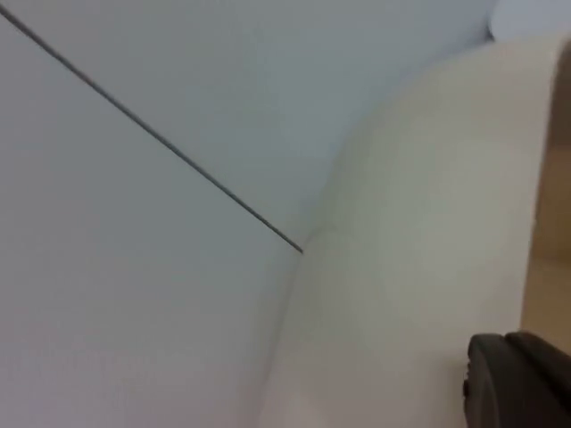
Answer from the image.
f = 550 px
Depth-wise, of the spot at pixel column 101, row 318 and the spot at pixel column 66, row 37, the nearer is the spot at pixel column 66, row 37.
Judging by eye, the spot at pixel column 401, row 78 is eighteen inches from the camera.
The spot at pixel column 82, row 296 sits eleven inches from the camera.
The actual distance between the spot at pixel column 257, row 144 and the spot at pixel column 66, row 37 is close to five inches.
Of the spot at pixel column 257, row 144 and the spot at pixel column 371, row 83, the more distant from the viewpoint is the spot at pixel column 371, row 83.
